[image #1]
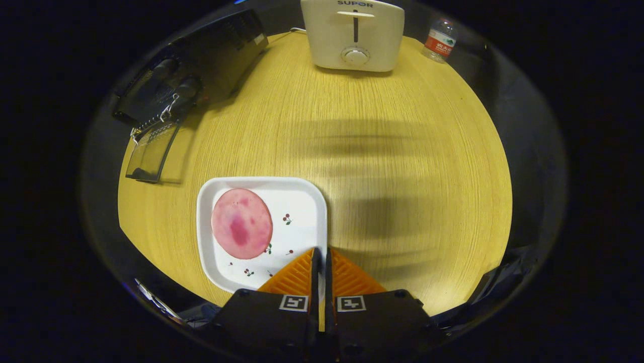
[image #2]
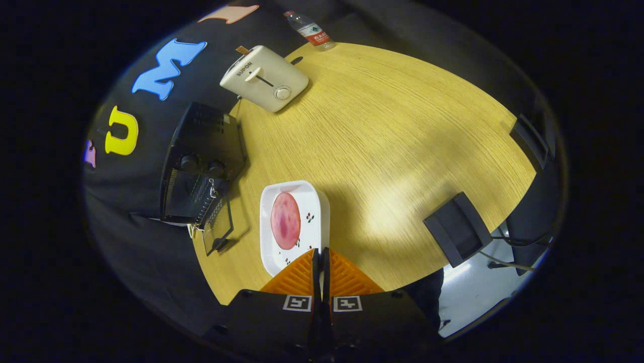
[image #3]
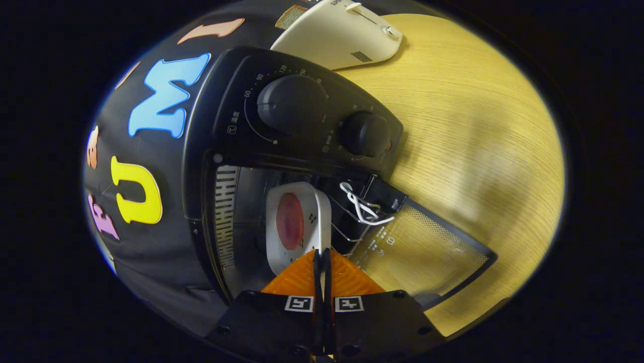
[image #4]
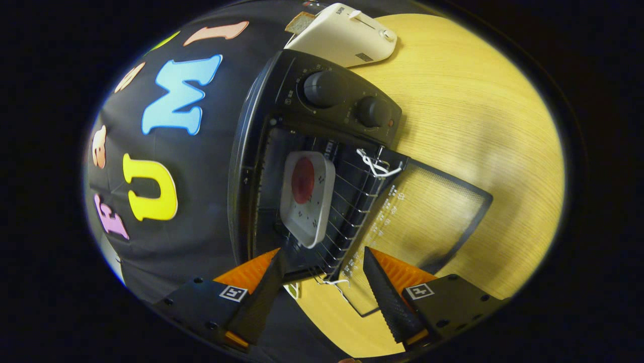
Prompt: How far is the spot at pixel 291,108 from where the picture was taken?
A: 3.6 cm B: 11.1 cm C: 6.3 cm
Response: B

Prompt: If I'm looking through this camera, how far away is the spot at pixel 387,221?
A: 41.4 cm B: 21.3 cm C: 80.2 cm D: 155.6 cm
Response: B

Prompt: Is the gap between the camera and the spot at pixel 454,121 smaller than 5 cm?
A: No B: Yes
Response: A

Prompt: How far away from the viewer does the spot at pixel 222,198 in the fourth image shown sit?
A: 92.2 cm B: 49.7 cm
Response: B

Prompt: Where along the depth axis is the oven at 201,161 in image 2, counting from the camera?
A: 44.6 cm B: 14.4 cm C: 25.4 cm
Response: C

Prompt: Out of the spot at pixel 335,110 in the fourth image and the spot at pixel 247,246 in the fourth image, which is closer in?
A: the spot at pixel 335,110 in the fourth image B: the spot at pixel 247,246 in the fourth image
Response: A

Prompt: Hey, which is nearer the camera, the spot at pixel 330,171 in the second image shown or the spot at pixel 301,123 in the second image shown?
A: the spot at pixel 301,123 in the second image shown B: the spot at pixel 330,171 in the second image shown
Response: B

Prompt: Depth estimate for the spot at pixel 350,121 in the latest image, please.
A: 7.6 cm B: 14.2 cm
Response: B

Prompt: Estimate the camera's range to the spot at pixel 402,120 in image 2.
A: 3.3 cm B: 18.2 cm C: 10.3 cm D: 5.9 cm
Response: B

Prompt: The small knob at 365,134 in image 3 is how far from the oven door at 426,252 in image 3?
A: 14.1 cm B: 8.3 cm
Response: A

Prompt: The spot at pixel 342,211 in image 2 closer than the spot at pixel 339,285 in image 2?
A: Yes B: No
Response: B

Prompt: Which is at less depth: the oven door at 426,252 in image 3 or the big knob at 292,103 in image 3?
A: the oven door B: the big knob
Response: B

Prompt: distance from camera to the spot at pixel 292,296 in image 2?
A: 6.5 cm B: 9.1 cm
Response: A

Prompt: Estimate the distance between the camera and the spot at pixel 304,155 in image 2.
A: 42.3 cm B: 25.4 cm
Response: B

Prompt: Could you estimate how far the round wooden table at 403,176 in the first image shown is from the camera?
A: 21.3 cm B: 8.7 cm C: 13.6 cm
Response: C

